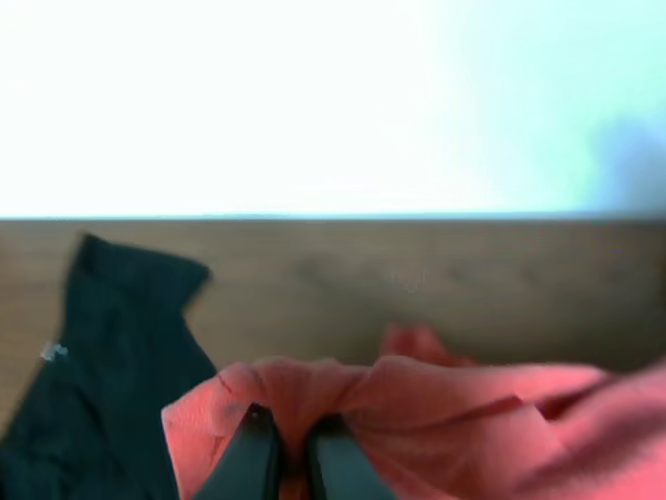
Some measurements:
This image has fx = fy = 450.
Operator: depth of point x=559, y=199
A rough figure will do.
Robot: 648 millimetres.
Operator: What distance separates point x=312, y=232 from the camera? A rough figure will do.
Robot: 653 millimetres.
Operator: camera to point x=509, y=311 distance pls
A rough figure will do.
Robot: 565 millimetres.
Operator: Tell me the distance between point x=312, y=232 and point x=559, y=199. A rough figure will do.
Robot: 345 millimetres.
